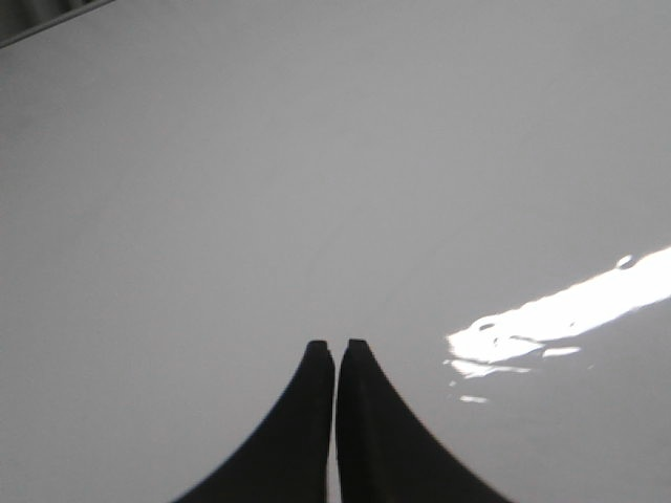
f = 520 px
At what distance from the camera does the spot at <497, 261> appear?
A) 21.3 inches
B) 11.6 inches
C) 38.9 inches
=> B) 11.6 inches
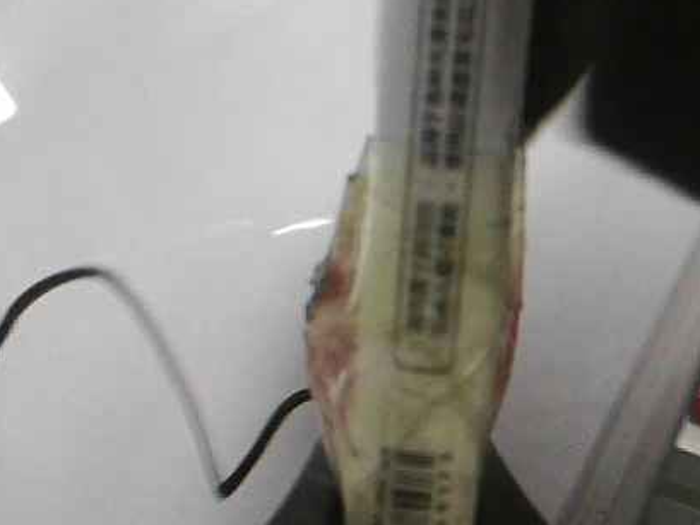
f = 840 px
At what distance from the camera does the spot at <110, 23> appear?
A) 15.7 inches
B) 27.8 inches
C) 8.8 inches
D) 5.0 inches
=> C) 8.8 inches
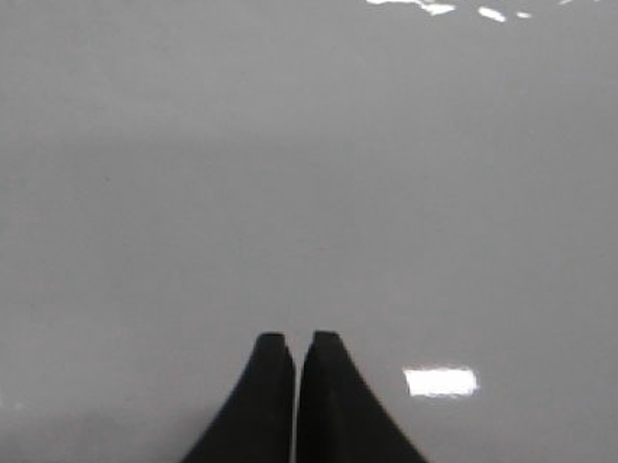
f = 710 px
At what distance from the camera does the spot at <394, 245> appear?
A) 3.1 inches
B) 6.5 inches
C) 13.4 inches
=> B) 6.5 inches
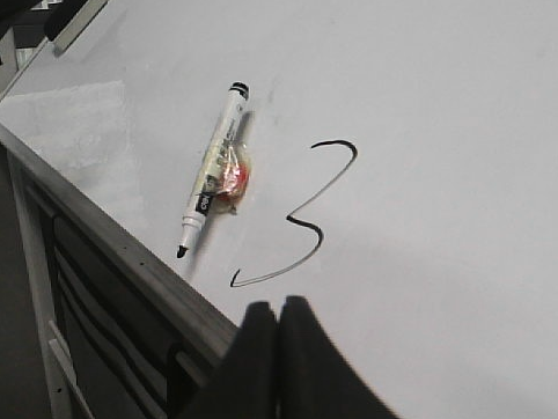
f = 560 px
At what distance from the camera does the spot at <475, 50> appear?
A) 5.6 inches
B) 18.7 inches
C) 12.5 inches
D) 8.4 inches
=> C) 12.5 inches
